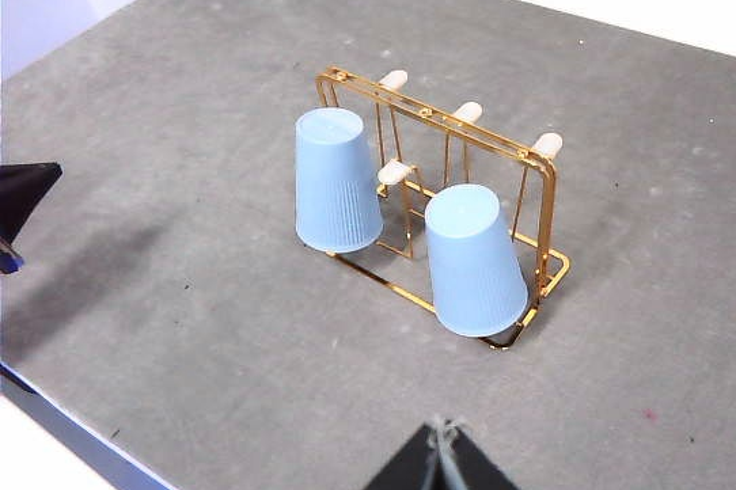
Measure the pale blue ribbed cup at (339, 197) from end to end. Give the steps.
Real size: about 11.7 cm
Opposite edges: (339, 109), (339, 251)
Apparent size = 251 - 109 = 142 px
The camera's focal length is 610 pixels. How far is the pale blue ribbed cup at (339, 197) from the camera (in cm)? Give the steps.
Distance = focal length * real size / apparent size = 610 * 11.7 / 142 = 50.3 cm
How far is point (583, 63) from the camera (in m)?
0.77
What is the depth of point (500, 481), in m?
0.10
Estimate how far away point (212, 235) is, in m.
0.64
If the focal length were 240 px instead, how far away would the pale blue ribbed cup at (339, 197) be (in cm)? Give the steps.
Distance = focal length * real size / apparent size = 240 * 11.7 / 142 = 19.8 cm
